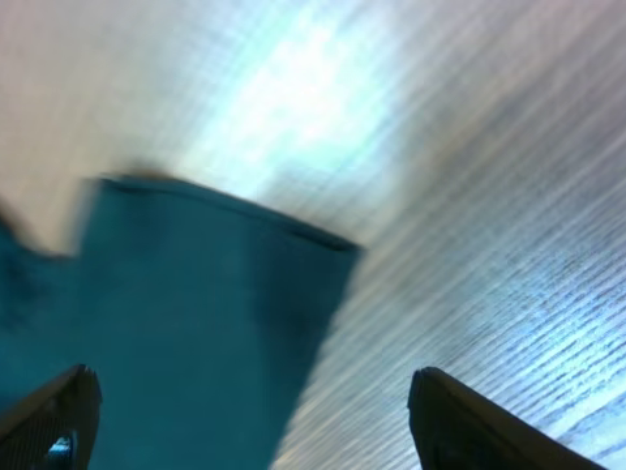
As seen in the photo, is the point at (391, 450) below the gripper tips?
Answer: Yes.
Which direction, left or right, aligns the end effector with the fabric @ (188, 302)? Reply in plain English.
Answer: Left, that's it.
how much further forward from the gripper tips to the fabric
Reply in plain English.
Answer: 7.7 cm.
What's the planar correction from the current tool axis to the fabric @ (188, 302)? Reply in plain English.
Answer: The gripper should go 2.7 cm left and 2.8 cm down.
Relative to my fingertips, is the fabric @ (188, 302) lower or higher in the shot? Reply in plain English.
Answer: The fabric @ (188, 302) is higher in the shot.
